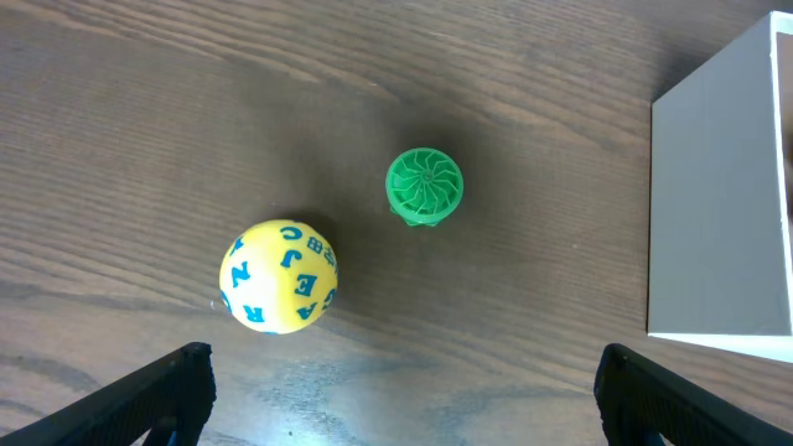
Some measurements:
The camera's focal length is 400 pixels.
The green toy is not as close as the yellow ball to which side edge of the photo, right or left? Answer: Left.
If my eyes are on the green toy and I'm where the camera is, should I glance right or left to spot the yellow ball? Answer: Left.
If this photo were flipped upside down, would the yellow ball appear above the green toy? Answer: Yes.
